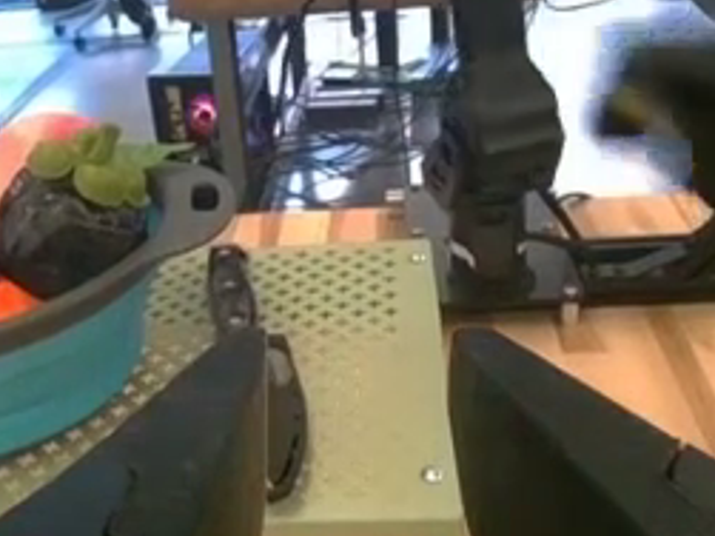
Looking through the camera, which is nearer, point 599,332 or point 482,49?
point 482,49

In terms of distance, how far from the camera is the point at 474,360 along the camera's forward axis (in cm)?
9.7

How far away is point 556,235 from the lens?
29.02 inches

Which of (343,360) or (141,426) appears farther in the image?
(343,360)

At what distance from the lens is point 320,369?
1.380 feet

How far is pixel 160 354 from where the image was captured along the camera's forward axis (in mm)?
433

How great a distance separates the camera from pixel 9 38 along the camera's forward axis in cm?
430.9

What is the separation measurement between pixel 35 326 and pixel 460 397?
0.25 meters

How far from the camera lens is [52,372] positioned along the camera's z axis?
0.35m

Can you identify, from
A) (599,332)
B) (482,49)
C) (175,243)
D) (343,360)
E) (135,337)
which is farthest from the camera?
(599,332)

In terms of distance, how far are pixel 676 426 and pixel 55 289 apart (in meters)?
0.40

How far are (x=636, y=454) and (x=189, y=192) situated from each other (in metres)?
0.34

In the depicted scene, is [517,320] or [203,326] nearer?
[203,326]

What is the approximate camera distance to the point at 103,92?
3.69 m

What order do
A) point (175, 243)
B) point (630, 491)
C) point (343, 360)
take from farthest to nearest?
point (343, 360) → point (175, 243) → point (630, 491)

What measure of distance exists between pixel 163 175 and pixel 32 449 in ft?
0.42

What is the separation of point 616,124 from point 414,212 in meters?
0.51

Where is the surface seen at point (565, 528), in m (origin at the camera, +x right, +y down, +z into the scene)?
(0.016, 0.021, 0.076)

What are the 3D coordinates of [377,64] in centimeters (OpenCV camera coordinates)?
(6.1, -69.0, 309.6)

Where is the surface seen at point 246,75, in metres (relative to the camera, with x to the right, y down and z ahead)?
(-0.260, -0.445, 2.098)

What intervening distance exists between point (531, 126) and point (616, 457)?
578mm

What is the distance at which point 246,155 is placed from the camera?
2111 millimetres

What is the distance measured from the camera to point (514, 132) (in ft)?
2.07
